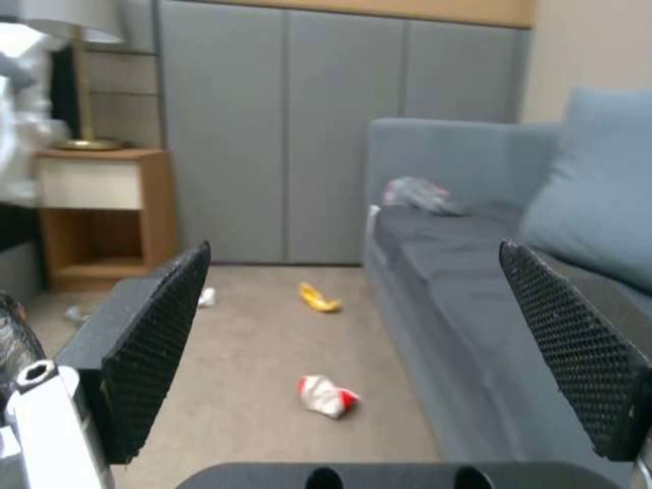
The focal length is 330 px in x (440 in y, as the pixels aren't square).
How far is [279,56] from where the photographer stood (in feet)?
4.973

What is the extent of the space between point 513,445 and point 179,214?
159.0 cm

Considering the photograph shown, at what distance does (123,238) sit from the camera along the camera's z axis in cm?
159.2

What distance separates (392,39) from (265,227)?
0.912 meters

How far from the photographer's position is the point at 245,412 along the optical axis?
0.830 meters

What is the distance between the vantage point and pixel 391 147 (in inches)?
59.12

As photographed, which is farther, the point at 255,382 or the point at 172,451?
the point at 255,382

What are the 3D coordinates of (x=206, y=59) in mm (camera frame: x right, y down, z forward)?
(-542, -633, 1499)

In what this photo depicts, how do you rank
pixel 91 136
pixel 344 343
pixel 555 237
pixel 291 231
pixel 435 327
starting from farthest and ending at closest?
pixel 291 231 > pixel 91 136 > pixel 344 343 > pixel 555 237 > pixel 435 327

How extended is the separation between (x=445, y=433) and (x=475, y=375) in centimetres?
22.0

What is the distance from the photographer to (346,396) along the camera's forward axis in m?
0.846

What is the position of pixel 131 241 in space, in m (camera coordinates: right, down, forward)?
(-0.941, -0.012, 1.595)

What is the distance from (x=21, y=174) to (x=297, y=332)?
1.095 metres

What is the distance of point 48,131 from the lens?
4.252 ft

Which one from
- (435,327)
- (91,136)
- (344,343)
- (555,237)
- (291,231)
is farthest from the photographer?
(291,231)

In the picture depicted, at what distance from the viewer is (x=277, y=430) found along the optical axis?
788 millimetres

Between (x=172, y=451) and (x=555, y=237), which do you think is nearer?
(x=172, y=451)

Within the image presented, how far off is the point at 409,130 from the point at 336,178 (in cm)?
39.3

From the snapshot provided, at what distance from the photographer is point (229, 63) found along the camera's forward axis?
1510 millimetres

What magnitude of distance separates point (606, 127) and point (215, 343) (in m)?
1.246

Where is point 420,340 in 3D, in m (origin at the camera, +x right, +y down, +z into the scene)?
(0.230, 0.176, 0.809)

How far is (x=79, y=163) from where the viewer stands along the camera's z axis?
125.0cm

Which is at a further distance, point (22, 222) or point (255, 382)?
point (22, 222)
